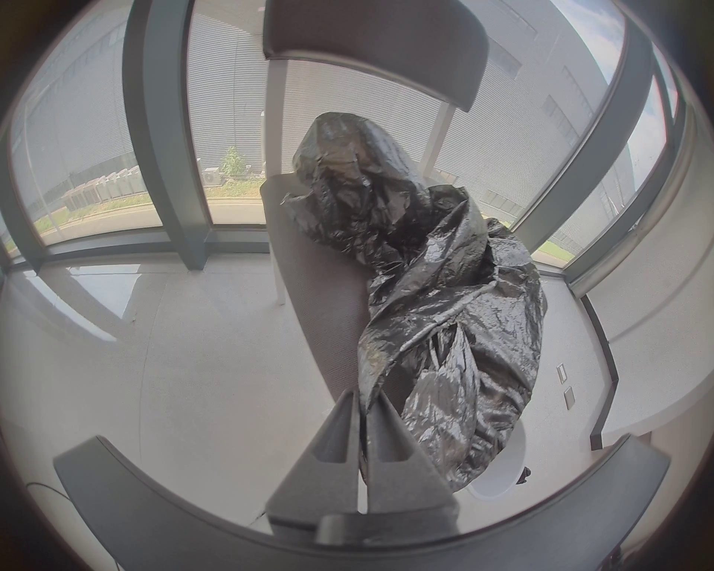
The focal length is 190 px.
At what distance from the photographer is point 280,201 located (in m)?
0.21

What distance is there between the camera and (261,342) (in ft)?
1.70

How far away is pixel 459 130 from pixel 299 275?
0.68 m

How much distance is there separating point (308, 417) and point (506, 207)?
1.16m

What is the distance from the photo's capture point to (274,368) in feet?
1.60

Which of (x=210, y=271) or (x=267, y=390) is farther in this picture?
(x=210, y=271)

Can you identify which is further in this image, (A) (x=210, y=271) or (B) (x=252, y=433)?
(A) (x=210, y=271)

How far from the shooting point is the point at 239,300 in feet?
1.85

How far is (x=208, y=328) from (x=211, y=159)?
1.667ft

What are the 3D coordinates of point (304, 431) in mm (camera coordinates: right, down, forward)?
(-136, 378, 418)

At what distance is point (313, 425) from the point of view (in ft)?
1.42

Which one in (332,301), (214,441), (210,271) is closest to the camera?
(332,301)

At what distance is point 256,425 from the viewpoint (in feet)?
1.29

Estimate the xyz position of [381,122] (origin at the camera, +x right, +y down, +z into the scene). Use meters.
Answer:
(0.067, -0.449, 0.424)

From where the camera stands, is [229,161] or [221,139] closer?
[221,139]

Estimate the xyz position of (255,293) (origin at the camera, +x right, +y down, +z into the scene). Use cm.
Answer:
(-33.6, 2.1, 59.3)

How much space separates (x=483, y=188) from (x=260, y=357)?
101.3 cm

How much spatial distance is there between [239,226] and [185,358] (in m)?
0.49

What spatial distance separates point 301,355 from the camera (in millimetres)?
529

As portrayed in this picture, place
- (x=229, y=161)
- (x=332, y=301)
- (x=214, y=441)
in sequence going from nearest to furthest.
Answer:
(x=332, y=301)
(x=214, y=441)
(x=229, y=161)

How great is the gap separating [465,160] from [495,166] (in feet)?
0.50

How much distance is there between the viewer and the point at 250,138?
16.04 inches

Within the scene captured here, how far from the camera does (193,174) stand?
0.40 m
